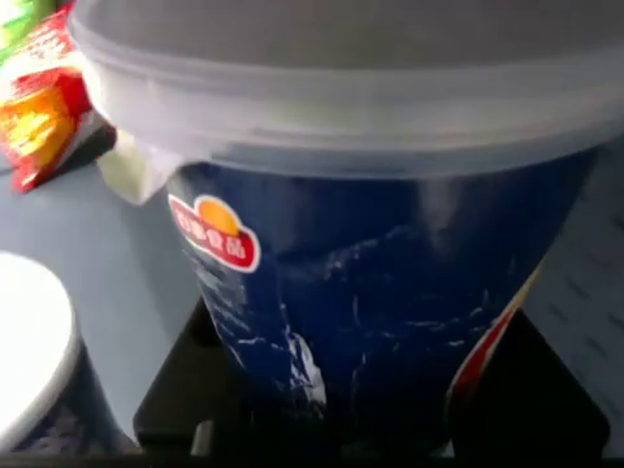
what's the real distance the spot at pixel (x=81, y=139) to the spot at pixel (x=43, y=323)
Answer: 0.412 metres
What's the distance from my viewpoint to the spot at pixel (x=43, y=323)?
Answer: 0.121 metres
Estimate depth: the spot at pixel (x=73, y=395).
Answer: 0.120 metres
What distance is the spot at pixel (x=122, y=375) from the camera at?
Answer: 0.298 metres
